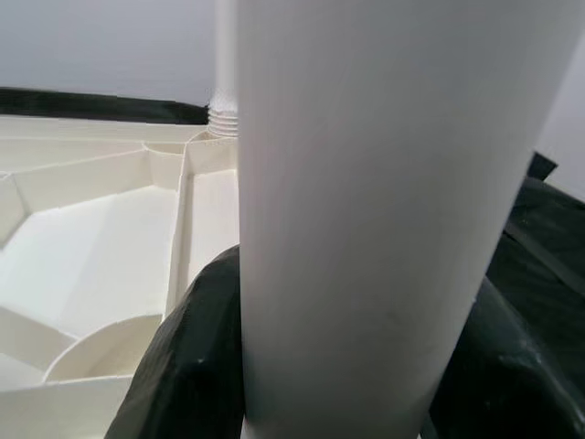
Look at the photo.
From the camera's viewpoint, is the point at (547,251) closer in than the point at (213,291)?
a. Yes b. No
b
Roughly how much farther back than the point at (538,264) is the point at (82,144)?
a. 2.0 cm b. 10.5 cm c. 3.5 cm d. 6.0 cm
d
Could you tell me how far apart the point at (538,264) and the point at (82,144) really are?
a. 21.1 cm b. 5.3 cm c. 42.1 cm d. 10.5 cm
c
